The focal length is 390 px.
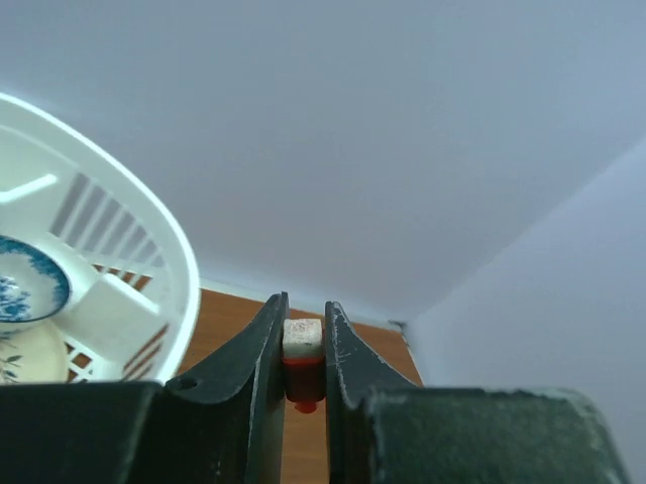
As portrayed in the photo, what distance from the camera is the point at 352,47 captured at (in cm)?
44.4

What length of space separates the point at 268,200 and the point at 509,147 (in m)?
0.389

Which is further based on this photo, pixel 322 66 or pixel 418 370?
pixel 418 370

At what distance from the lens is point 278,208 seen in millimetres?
582

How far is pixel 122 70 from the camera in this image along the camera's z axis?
39.8 centimetres

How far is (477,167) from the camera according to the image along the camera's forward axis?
638mm

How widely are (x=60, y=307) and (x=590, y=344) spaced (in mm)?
776

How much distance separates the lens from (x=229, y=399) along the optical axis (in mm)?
61

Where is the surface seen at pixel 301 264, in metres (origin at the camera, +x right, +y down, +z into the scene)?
(-0.049, 0.034, 0.688)

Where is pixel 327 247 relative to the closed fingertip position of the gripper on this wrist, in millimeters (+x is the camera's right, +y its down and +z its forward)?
(5, -20, 527)

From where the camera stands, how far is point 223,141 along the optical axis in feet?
1.585

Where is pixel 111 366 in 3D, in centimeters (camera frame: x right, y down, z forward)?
(-24.0, 13.4, 42.9)

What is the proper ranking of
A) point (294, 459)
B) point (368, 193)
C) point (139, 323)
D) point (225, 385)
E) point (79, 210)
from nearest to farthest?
point (225, 385)
point (139, 323)
point (79, 210)
point (294, 459)
point (368, 193)

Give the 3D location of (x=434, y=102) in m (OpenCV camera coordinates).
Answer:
(0.141, -0.192, 0.526)

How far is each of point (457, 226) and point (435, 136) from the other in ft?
0.740

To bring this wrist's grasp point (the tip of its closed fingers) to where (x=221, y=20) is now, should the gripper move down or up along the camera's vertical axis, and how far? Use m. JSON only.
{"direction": "up", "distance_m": 0.249}

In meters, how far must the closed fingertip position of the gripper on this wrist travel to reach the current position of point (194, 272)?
0.280

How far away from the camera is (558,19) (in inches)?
19.17

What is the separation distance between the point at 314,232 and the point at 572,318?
49.1cm

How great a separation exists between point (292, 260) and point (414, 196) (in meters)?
0.230

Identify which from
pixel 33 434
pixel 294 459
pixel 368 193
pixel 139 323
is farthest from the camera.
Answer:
pixel 368 193

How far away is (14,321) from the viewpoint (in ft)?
1.115

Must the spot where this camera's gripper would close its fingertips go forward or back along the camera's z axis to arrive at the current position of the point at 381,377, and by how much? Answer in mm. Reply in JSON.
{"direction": "back", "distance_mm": 69}

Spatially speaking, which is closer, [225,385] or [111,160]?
[225,385]

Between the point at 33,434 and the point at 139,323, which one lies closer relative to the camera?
the point at 33,434

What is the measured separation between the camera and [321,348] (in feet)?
0.359

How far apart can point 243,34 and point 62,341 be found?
1.213 feet
